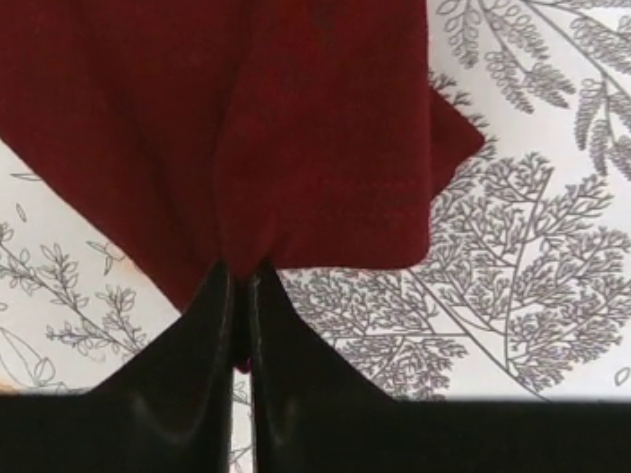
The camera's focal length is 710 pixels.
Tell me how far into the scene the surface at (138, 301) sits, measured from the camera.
roughly 204 millimetres

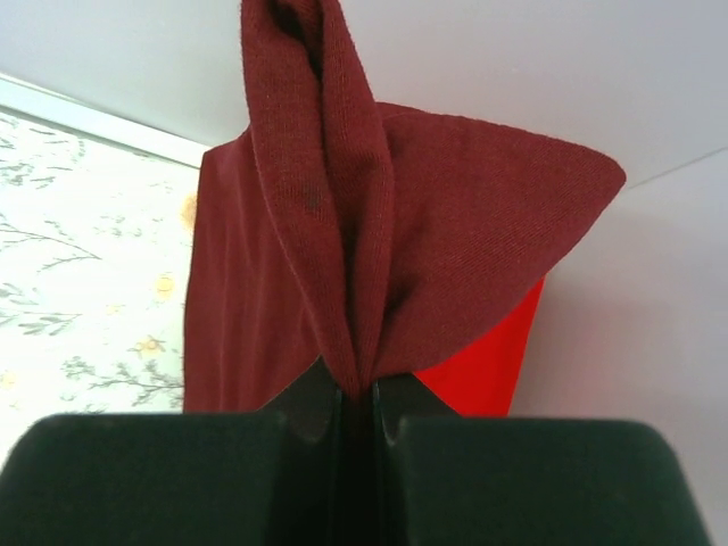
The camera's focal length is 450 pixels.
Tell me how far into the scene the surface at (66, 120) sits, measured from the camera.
roughly 343 millimetres

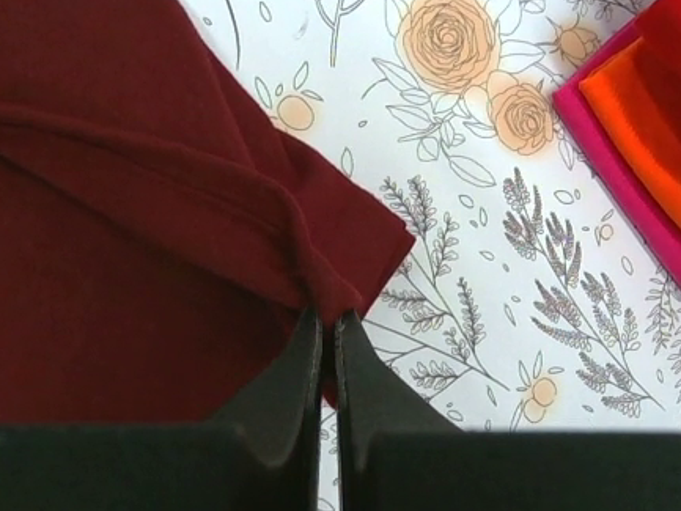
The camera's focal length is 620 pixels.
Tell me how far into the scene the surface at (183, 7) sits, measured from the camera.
roughly 183 millimetres

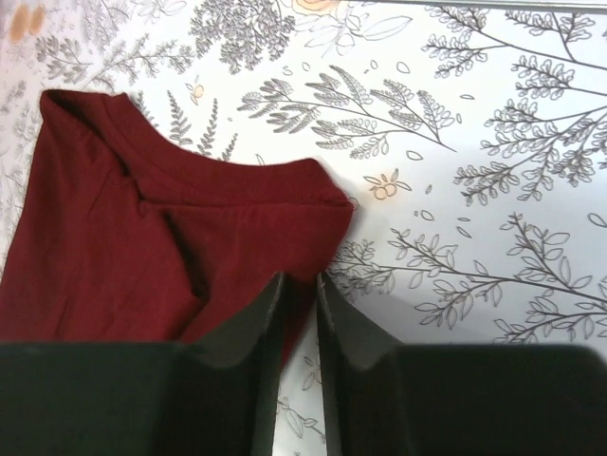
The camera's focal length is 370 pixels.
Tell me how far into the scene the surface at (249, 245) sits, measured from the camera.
roughly 170 millimetres

